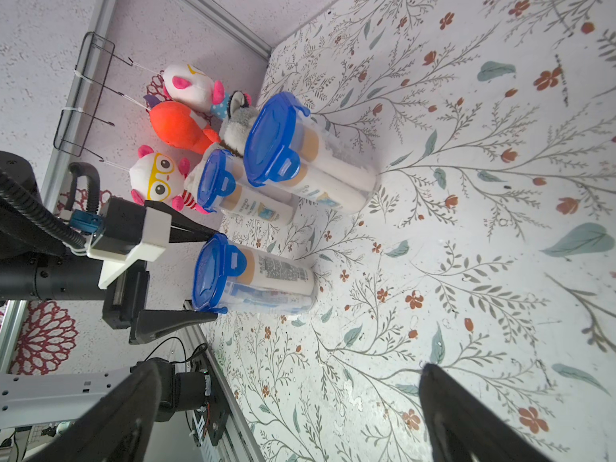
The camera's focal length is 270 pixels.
> If you measured from the camera, would the point at column 16, row 340 or the point at column 441, row 329 be closer?
The point at column 441, row 329
> Can you measure the point at column 16, row 340 to the point at column 4, row 379? Roughly is fine. Say it as you would aloud.
Three hundred fifty-eight millimetres
> what depth is the point at column 4, row 379 at
Roughly is fine. Say it as you would aloud.
Three hundred thirty-five millimetres
> The point at column 598, row 148 closer than the point at column 441, row 438? Yes or no?
No
> Between the point at column 582, row 280 and the point at column 422, row 270, which is further from where the shot was taken?
The point at column 422, row 270
> From the point at column 598, row 148, how far is the point at column 422, row 270? Roughly is fine. Say it as you would aloud.
One hundred forty-five millimetres
